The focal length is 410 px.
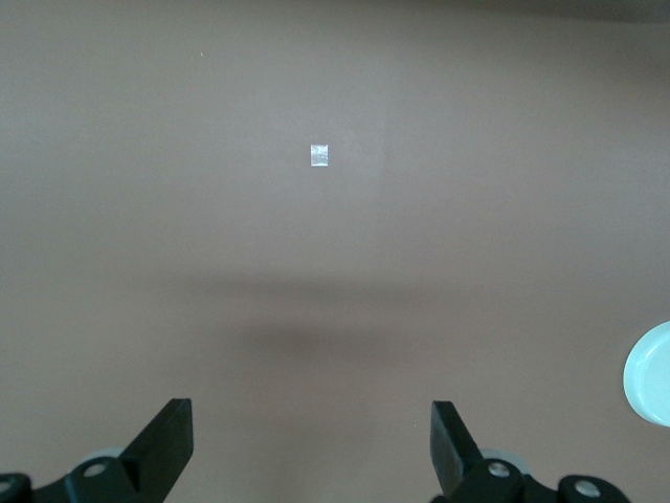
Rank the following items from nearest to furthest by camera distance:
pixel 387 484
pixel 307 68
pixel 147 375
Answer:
pixel 307 68, pixel 147 375, pixel 387 484

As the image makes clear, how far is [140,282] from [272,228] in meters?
0.210

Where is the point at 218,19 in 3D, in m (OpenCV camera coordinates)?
(-0.162, -0.319, 0.542)

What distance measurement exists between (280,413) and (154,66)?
1.752ft

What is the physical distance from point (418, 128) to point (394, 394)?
0.401m

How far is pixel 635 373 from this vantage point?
24.92 inches

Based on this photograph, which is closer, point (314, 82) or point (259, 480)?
point (314, 82)

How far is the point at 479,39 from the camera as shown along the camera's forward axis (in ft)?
1.830

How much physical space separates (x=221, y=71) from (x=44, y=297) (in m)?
0.416

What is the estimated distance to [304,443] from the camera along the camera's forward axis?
63.8cm

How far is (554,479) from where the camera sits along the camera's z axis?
0.664m

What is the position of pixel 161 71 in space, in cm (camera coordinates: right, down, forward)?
(-24.2, -25.2, 55.1)

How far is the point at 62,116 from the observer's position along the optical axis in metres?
0.555

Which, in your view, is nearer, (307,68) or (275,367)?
(307,68)

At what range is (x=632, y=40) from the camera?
565mm

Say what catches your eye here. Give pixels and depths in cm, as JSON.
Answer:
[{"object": "table", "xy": [312, 419], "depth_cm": 63.2}]

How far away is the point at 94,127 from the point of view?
0.559 meters

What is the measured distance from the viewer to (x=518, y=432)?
0.648m
